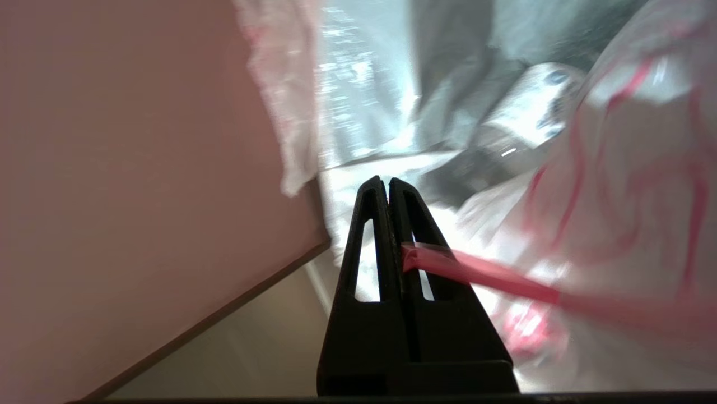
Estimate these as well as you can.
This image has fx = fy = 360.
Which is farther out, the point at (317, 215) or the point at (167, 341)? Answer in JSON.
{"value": "point at (317, 215)"}
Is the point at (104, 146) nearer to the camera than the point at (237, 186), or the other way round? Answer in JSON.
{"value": "point at (104, 146)"}
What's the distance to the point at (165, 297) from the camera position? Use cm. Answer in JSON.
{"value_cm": 66.0}
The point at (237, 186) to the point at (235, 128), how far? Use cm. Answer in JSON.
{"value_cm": 10.7}
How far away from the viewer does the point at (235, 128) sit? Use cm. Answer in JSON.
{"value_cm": 66.2}
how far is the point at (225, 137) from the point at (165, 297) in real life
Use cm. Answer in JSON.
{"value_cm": 31.2}
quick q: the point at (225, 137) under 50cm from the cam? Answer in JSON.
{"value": false}
